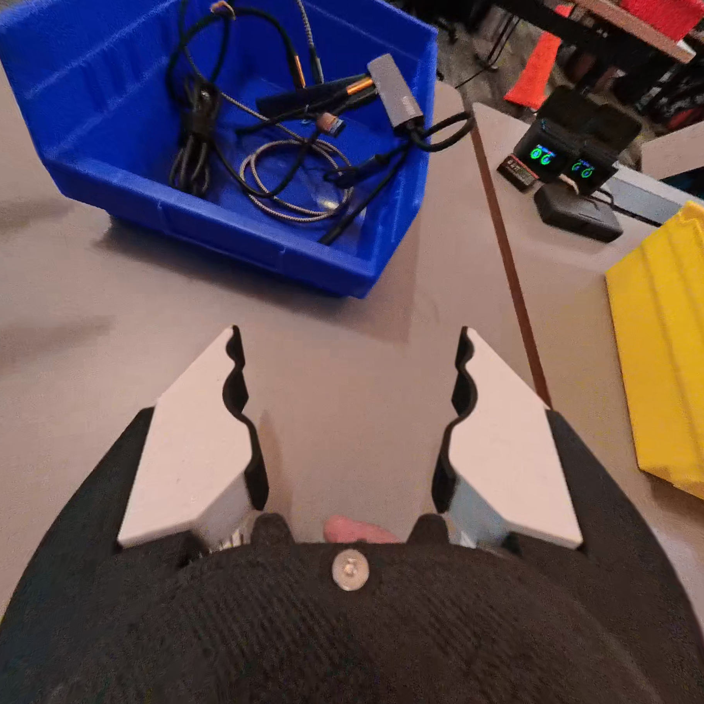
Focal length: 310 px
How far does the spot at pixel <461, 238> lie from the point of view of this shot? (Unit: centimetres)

35.1 cm

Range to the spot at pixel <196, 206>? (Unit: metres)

0.190 m

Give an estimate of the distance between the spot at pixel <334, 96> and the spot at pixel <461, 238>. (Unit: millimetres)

186 mm

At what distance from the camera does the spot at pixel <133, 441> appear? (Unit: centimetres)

7.5 cm

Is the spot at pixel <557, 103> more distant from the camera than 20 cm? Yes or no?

yes

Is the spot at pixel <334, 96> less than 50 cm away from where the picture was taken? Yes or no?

yes

